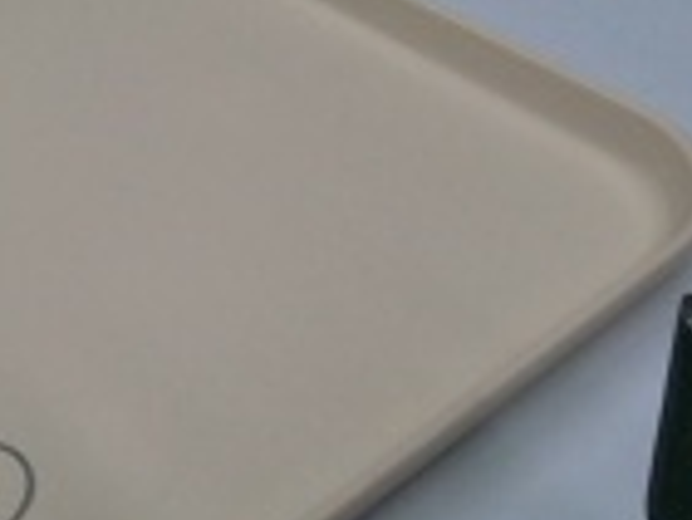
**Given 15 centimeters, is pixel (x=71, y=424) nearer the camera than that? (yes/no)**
no

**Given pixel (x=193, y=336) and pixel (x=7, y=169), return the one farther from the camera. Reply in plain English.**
The farther one is pixel (x=7, y=169).

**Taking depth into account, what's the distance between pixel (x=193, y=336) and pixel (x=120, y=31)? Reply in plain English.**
Straight line: 12.1 centimeters.

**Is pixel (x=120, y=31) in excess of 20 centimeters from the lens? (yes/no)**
yes

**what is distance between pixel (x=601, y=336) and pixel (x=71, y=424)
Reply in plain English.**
The distance is about 10.7 centimeters.

